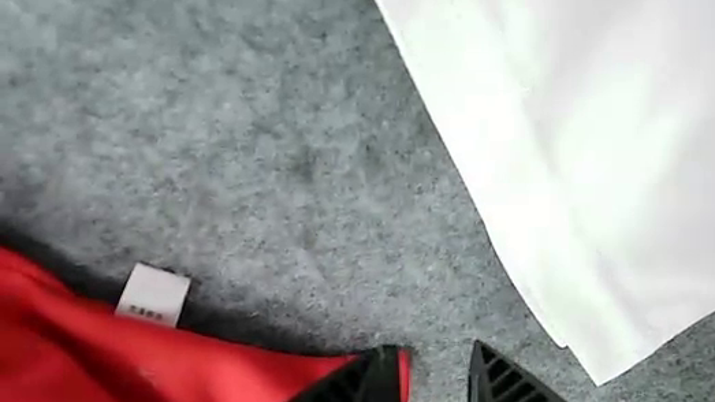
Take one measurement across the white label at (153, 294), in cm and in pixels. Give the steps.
Physical span ~ 1.4 cm
Opposite edges: (146, 319), (161, 269)
Span in the image = sqrt((161 - 146)**2 + (319 - 269)**2) = 52 px
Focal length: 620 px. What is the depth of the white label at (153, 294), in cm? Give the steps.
Distance = focal length * physical span / span in the image = 620 * 1.4 / 52 = 16.7 cm
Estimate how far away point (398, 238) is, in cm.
16.8
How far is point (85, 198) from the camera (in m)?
0.149
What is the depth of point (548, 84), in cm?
14.8
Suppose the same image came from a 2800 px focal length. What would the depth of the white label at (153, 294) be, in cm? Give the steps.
Distance = focal length * physical span / span in the image = 2800 * 1.4 / 52 = 75.4 cm
